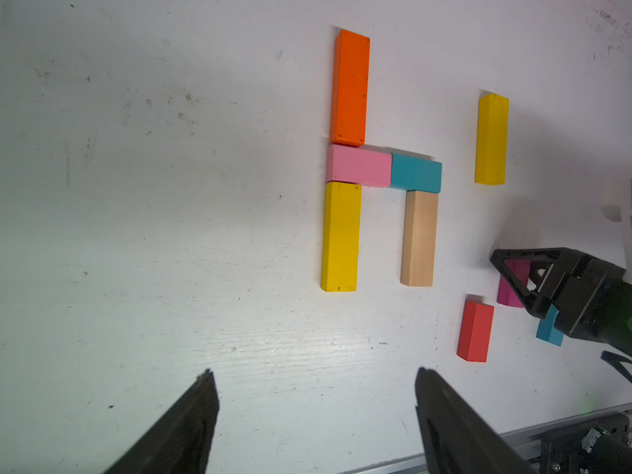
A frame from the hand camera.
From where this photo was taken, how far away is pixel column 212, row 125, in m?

The camera is 0.206 metres from pixel column 212, row 125.

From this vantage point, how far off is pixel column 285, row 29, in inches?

8.7 inches or so.

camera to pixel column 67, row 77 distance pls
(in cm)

It's roughly 17.8 centimetres from the lens.

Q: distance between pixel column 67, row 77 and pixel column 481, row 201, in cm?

About 37.8 centimetres apart.

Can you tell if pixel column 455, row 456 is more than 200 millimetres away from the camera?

nope

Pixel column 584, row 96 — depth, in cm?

It's about 34.7 centimetres away.

